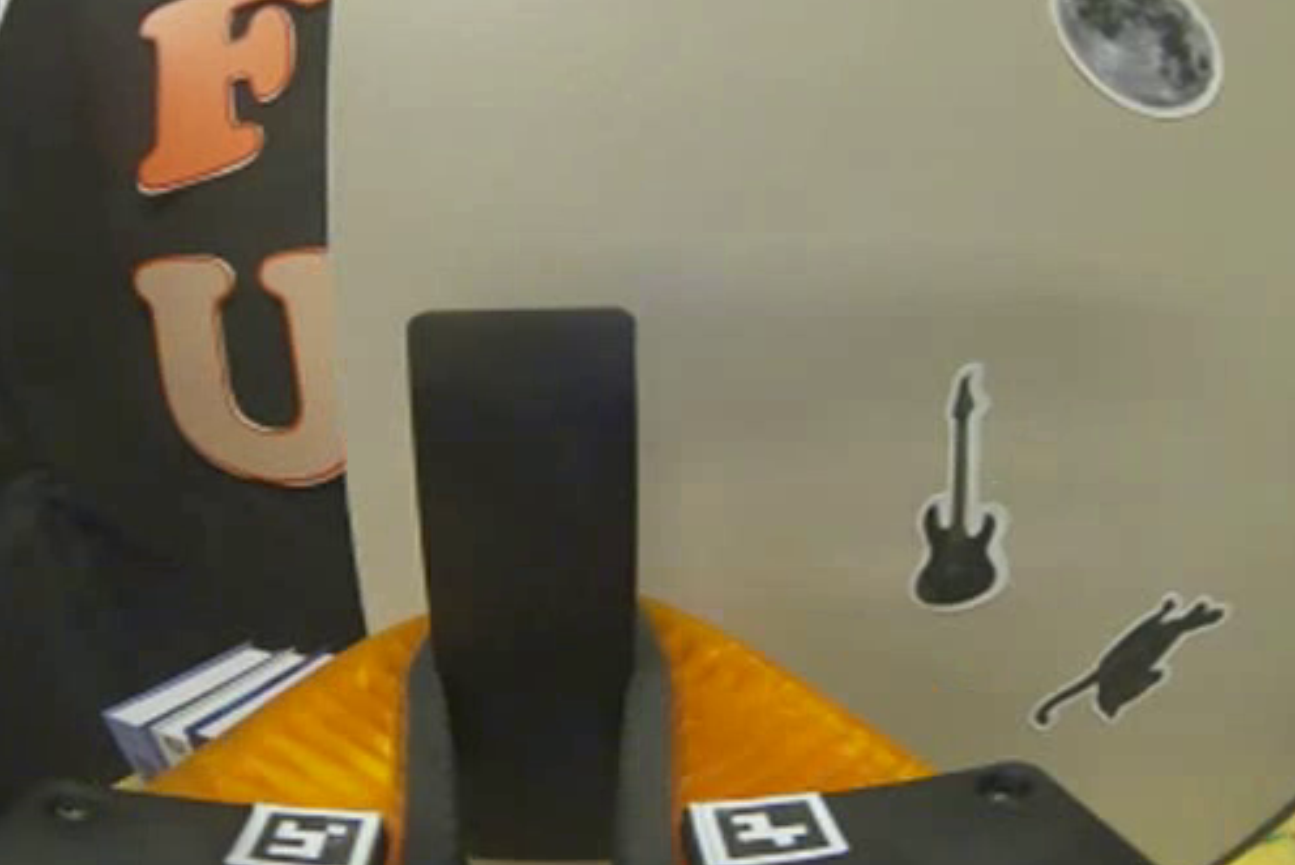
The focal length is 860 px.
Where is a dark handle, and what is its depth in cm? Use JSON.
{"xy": [526, 557], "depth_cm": 12.6}
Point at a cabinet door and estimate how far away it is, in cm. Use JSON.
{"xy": [933, 218], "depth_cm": 16.6}
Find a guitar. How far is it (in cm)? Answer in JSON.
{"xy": [959, 495], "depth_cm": 17.1}
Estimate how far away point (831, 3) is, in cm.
16.4
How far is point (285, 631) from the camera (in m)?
0.850
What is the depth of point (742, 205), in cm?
17.0
